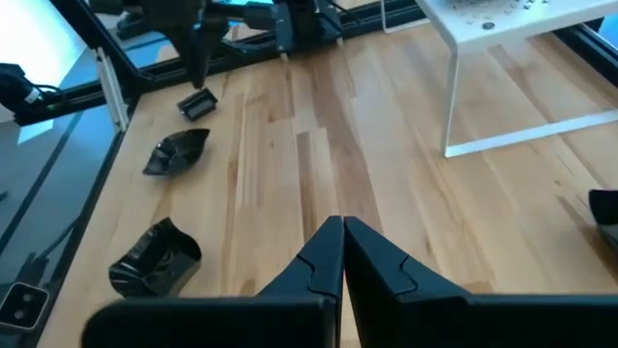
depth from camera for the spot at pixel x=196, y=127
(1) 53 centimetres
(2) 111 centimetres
1
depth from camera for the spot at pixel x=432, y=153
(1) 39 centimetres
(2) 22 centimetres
1
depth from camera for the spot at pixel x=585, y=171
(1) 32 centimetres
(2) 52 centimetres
1
